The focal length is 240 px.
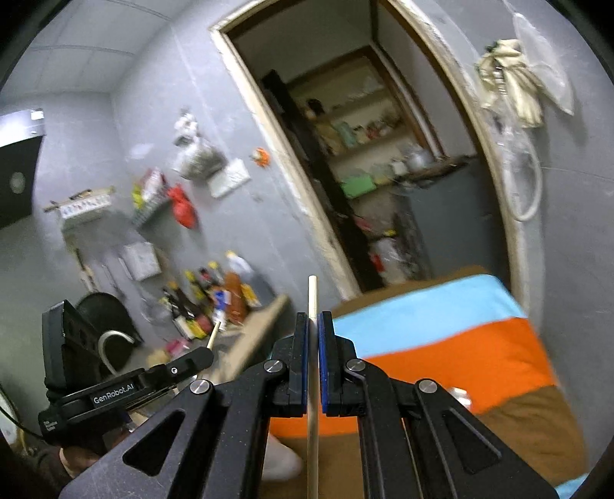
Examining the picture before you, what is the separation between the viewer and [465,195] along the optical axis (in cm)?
95.0

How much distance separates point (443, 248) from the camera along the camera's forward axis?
1.062 meters

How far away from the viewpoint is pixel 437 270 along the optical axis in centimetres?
111.2

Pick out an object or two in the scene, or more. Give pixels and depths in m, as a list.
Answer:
- open doorway (365, 154): 1.893 m

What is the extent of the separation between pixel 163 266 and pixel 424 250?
1.317m

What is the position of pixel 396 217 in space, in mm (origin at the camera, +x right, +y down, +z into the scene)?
(647, -309, 1639)

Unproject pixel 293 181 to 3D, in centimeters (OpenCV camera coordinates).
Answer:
(-5.4, -26.7, 78.6)

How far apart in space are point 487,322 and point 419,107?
5.799ft

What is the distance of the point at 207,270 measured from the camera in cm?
99.4

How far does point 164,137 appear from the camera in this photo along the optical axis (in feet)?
2.694

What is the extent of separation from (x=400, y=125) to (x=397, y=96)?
0.270 m

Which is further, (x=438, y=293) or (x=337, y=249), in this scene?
(x=337, y=249)

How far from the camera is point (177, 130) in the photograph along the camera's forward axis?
2.360ft

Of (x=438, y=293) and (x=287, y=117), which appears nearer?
(x=438, y=293)

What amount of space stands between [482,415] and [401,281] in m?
1.590

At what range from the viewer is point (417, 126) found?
153.8 centimetres

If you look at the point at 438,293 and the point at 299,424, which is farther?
the point at 438,293

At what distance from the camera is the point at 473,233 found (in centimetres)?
99.9
